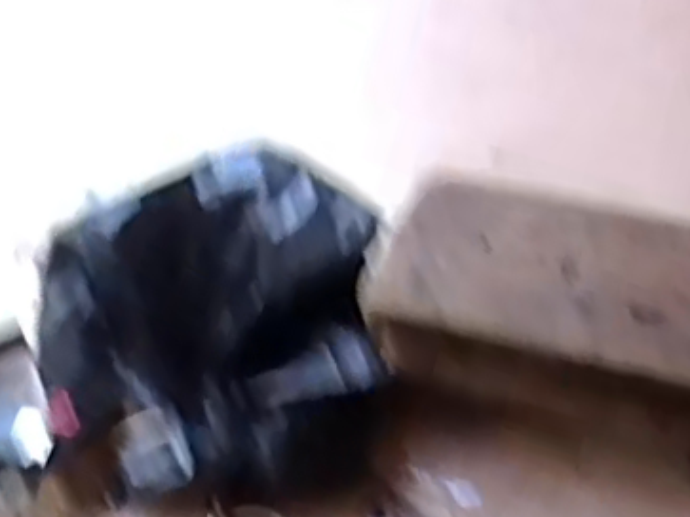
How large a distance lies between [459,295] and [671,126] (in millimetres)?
593

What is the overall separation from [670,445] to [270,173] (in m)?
0.383

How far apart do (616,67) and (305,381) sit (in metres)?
0.689

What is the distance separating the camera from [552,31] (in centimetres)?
132.6

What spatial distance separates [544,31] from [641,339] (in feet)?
2.224

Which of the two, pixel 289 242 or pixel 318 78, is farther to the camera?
pixel 318 78

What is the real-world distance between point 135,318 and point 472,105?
556 millimetres

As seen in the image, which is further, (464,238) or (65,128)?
(65,128)

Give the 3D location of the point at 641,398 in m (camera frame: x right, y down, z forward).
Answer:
(0.208, 0.098, 0.738)

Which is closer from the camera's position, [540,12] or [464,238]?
[464,238]

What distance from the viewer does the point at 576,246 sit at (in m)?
0.811

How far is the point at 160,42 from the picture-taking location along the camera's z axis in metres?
1.708

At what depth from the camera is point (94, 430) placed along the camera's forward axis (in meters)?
0.880

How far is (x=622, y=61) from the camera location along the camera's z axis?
1.308 m

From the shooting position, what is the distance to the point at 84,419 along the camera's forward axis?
886 mm

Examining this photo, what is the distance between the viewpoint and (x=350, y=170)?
142.8 cm

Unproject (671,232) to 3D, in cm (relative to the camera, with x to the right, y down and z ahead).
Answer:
(25.4, -2.0, 81.9)

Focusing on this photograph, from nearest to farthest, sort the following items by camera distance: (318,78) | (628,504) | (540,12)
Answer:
(628,504) < (540,12) < (318,78)

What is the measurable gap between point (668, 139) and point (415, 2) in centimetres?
36.2

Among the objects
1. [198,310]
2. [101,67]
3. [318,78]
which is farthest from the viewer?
[101,67]

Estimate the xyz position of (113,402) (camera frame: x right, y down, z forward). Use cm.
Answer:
(-18.4, 11.5, 87.6)

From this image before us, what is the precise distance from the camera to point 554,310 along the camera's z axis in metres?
0.764

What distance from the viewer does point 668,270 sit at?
0.788m
